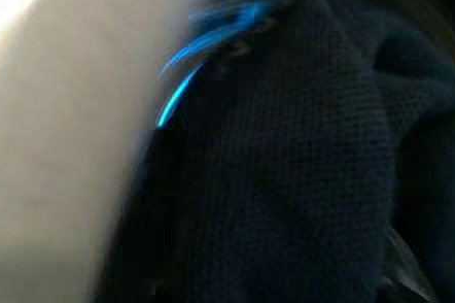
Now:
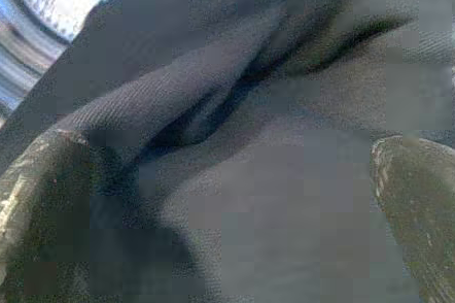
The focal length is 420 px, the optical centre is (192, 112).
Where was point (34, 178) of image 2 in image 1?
moved
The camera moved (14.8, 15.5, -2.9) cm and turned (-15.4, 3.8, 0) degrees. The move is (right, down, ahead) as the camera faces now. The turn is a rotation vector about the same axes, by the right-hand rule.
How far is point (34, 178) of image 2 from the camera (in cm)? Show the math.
Same point in image 1: it moved, so can't triangulate
Depth ~ 7.1 cm
